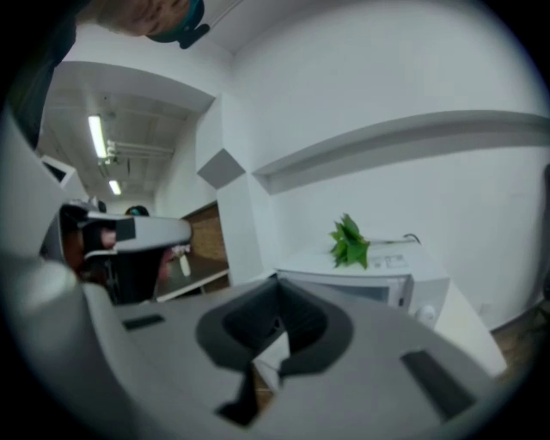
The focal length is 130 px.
The distance from the camera to the spot at (359, 278) is 237 mm.
Given the microwave @ (378, 279) and the spot at (321, 189), the farther one from the lens is the spot at (321, 189).
Between the spot at (284, 187) and the spot at (371, 229), the lens is nearest to the spot at (371, 229).
